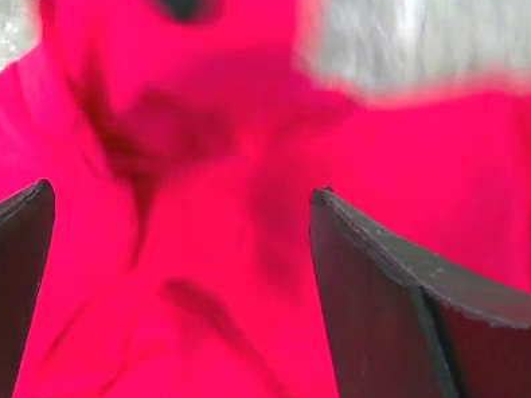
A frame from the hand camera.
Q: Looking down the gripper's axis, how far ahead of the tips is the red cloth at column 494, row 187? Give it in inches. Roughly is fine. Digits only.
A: 3
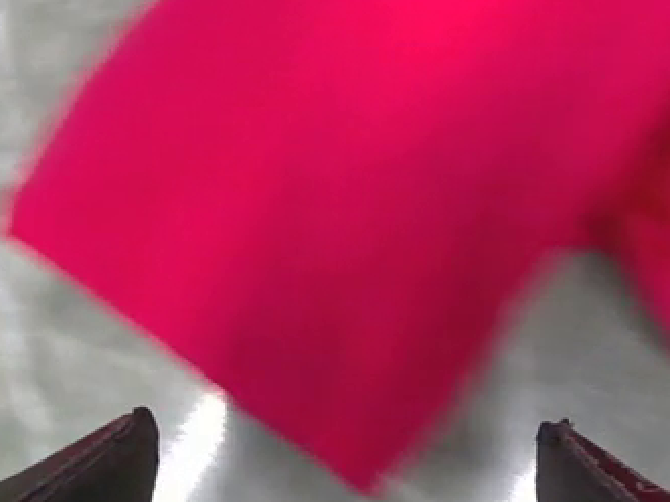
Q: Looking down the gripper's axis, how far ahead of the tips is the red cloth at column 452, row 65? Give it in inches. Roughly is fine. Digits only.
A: 3
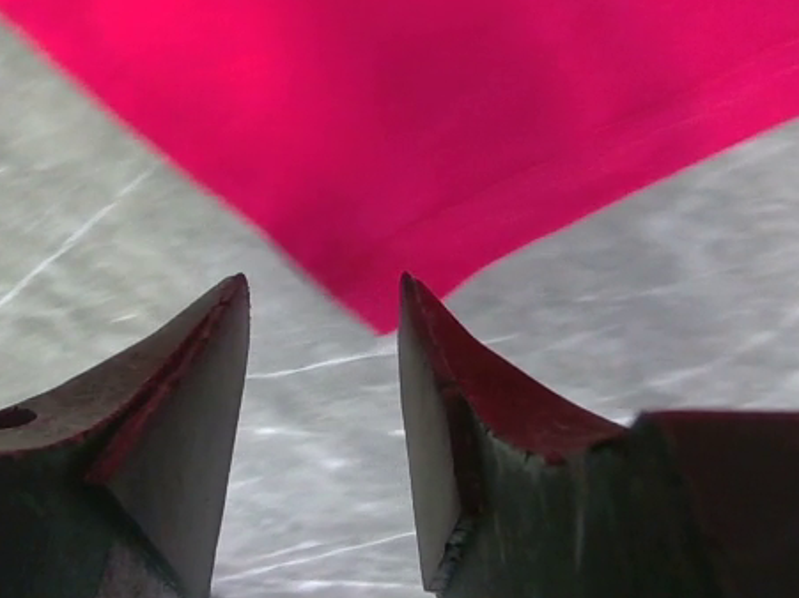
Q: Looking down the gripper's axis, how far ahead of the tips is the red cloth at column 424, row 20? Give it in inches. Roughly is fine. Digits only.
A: 1
